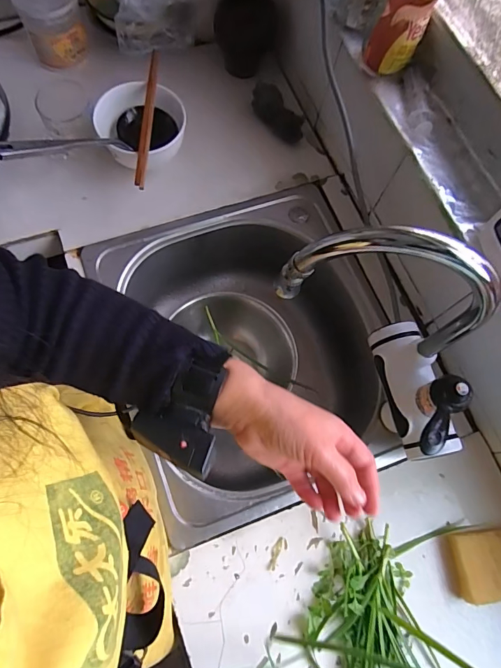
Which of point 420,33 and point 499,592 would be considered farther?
point 420,33

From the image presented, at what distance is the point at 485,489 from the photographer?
55.4 centimetres

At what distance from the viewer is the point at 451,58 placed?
0.572 meters

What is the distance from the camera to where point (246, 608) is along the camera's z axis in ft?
1.540

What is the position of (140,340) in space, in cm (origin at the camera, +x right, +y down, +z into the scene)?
(-8.6, 0.7, 30.4)

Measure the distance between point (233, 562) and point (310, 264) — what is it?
374 millimetres

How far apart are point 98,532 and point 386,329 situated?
16.42 inches

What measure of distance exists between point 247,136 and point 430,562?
0.712 metres

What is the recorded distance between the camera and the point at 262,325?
2.302 ft

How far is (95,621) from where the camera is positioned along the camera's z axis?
0.210 metres

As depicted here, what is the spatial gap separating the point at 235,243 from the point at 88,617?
58.8cm

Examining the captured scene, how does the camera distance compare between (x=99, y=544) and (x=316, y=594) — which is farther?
(x=316, y=594)

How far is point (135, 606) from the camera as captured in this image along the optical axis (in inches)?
13.90

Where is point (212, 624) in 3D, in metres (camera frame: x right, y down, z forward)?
(-0.048, 0.355, 0.457)

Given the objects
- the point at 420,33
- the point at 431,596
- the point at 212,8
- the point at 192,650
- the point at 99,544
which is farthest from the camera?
the point at 212,8

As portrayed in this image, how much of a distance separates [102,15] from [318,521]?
859mm

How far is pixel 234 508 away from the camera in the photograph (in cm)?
50.5

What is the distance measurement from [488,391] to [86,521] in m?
0.559

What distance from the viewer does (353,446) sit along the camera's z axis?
34.0 centimetres

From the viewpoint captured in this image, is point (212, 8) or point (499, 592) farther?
point (212, 8)

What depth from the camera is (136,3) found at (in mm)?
633

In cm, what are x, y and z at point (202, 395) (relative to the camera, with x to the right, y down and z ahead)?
(-3.8, 5.0, 30.4)

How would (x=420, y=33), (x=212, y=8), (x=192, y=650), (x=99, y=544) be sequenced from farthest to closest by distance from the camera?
1. (x=212, y=8)
2. (x=420, y=33)
3. (x=192, y=650)
4. (x=99, y=544)
